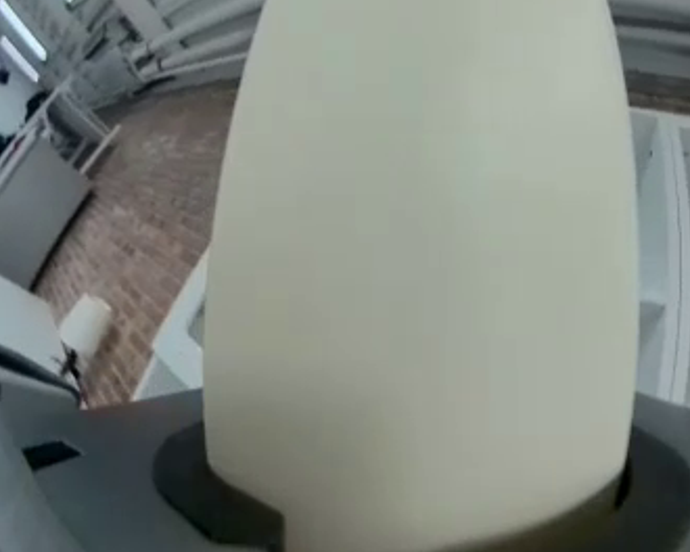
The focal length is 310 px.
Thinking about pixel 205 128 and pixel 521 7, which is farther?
pixel 205 128

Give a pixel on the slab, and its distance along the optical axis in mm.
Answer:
(423, 189), 54 mm

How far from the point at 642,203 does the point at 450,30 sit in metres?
0.589

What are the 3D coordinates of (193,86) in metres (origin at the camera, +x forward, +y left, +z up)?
(2.178, 1.269, 1.397)

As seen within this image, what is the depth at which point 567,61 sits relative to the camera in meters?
0.043

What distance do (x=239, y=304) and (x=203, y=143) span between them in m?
1.800

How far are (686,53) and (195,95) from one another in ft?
9.470

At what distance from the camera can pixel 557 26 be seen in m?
0.042

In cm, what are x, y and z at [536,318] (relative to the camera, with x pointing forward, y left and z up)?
(5.0, -3.3, -0.9)

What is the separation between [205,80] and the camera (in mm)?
2132

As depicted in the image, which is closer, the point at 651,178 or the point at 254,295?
the point at 254,295

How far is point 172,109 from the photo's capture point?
2.093m

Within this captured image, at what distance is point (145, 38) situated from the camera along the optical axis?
2.219 m

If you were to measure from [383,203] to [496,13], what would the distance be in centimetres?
4.9

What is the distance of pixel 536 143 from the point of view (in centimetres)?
4.7

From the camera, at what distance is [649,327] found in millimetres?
277

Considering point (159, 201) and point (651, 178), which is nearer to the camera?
point (651, 178)

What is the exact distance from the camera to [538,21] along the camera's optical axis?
0.142 feet
